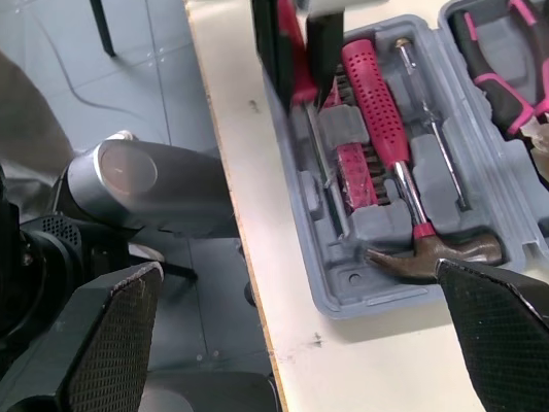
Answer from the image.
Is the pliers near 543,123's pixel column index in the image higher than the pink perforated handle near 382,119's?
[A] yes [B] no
A

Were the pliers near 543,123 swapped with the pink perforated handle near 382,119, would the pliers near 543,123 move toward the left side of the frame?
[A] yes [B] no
A

